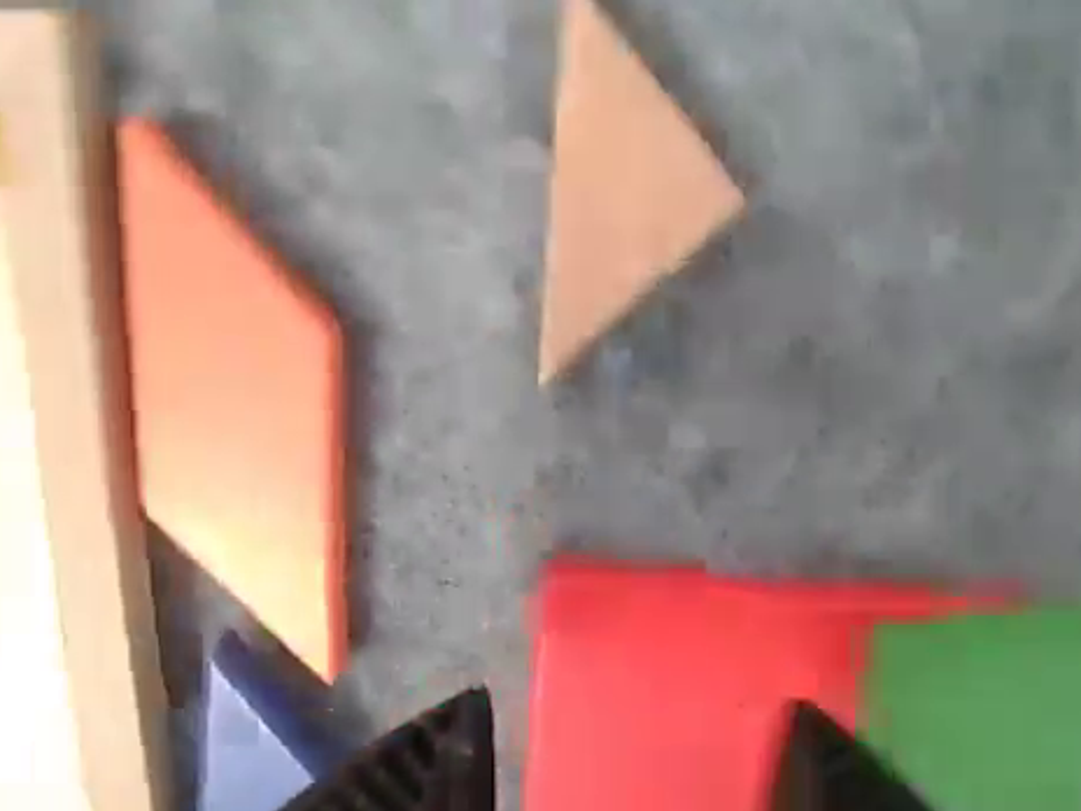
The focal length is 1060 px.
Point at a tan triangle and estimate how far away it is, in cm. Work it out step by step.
Pixel: (641, 192)
Edge pixels: (550, 190), (743, 202)
Size in the image = √((743 − 550)² + (202 − 190)²) = 193 px
True size ≈ 2.4 cm
Depth = focal length × true size ÷ size in the image = 1060 × 2.4 ÷ 193 = 13.2 cm
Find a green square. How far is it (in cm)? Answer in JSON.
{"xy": [1009, 716], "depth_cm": 14.9}
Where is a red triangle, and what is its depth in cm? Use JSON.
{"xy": [667, 665], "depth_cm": 14.7}
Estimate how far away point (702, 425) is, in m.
0.146
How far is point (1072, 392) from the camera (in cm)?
14.1
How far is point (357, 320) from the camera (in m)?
0.145
